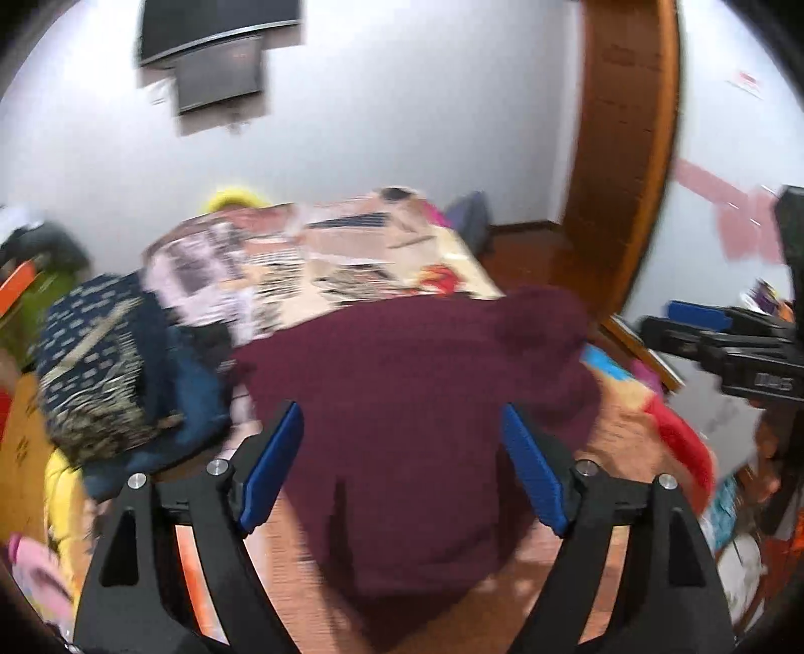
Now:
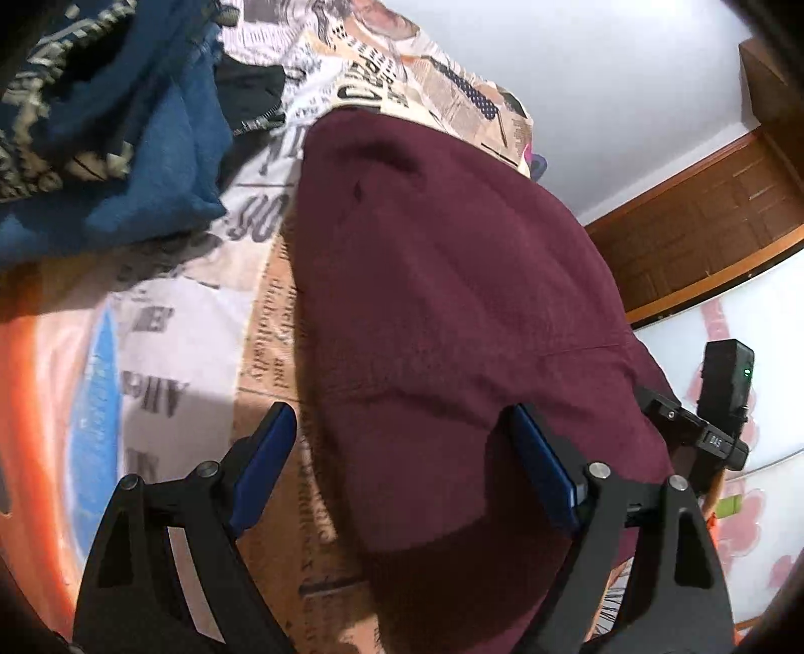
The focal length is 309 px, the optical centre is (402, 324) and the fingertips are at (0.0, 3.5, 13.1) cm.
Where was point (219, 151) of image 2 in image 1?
[215, 390]
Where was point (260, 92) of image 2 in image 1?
[222, 343]
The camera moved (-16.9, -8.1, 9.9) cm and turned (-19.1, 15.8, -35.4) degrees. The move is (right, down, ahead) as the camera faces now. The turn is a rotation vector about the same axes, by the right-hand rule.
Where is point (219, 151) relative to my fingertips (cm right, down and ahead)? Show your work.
Same point in image 1: (215, 390)
Lens distortion: too large to triangulate
Depth by eye ≈ 11.9 cm
Right of the camera ≈ -9.4 cm
Down from the camera ≈ -8.9 cm
Offset = (right, down, depth) − fingertips = (-9.4, -8.9, 11.9) − (0.0, 3.5, 13.1) = (-9.4, -12.4, -1.2) cm
Between the fingers? no
